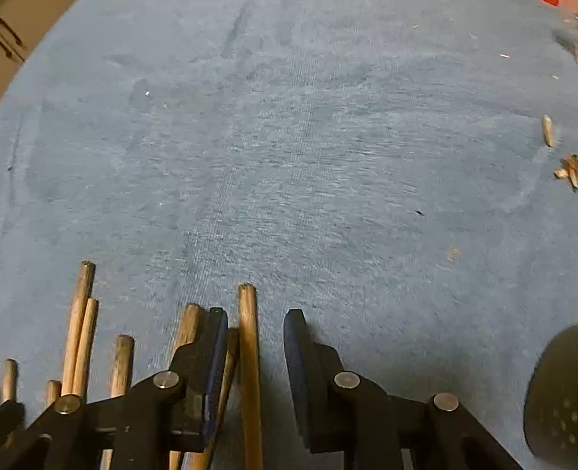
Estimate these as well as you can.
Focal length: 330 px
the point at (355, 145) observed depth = 163 mm.
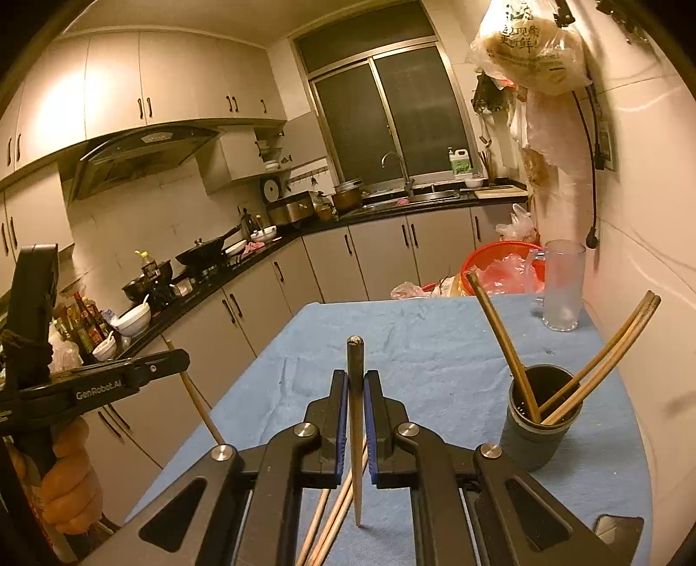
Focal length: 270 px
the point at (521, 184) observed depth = 1144 mm.
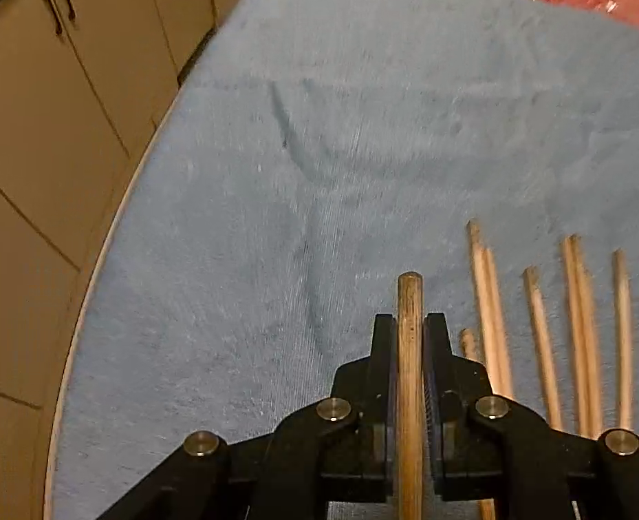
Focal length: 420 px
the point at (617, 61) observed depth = 332 mm.
